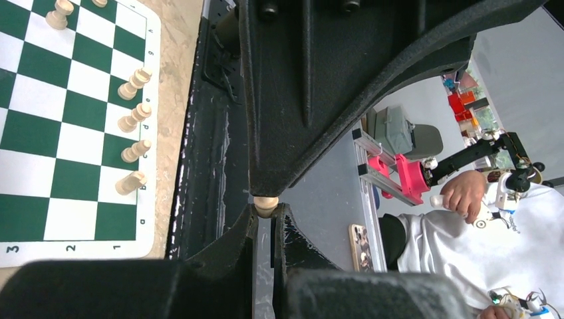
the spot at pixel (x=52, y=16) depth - 0.284 m
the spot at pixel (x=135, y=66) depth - 0.351 m
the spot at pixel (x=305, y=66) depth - 0.101 m
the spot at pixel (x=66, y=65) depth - 0.288 m
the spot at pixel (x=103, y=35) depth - 0.330 m
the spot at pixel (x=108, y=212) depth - 0.277 m
